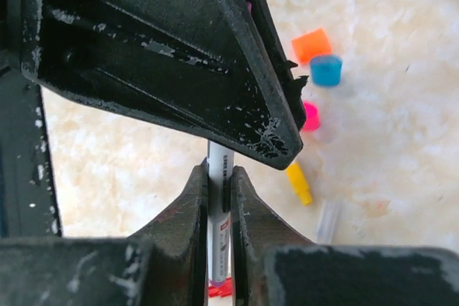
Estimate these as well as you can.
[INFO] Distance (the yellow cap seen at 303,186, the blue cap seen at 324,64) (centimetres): 10.4
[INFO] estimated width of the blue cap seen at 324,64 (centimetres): 2.5
